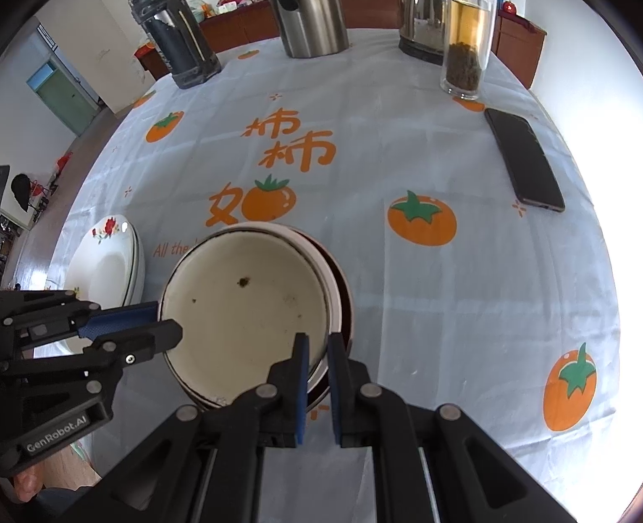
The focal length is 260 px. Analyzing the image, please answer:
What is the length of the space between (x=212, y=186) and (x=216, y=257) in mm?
152

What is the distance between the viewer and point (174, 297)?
5.75 inches

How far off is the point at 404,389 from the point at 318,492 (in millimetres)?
111

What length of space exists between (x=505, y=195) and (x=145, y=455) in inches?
12.58

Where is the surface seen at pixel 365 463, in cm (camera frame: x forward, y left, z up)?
(14.7, -3.5, -15.0)

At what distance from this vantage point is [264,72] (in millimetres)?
382

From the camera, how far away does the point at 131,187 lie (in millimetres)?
323

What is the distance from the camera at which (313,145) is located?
10.66 inches

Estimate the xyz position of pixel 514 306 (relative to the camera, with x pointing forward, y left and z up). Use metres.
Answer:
(0.172, -0.166, -0.036)

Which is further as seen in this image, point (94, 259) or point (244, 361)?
point (94, 259)

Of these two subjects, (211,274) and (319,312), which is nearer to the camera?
(319,312)

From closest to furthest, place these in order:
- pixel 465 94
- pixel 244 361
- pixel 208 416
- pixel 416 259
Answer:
pixel 208 416
pixel 244 361
pixel 416 259
pixel 465 94

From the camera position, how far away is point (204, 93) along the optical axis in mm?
399

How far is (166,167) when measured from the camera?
0.32 metres

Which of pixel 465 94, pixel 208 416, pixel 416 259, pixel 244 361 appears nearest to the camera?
pixel 208 416

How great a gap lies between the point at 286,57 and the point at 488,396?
61.1cm

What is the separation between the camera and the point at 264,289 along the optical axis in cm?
17.6

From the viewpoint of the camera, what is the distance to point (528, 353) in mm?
154

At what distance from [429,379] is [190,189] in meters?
0.32

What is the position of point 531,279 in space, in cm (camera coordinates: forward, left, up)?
(17.7, -19.2, -1.3)

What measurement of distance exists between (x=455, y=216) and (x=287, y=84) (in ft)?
1.09

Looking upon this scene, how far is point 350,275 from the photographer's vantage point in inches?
8.14

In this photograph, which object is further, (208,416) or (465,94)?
(465,94)
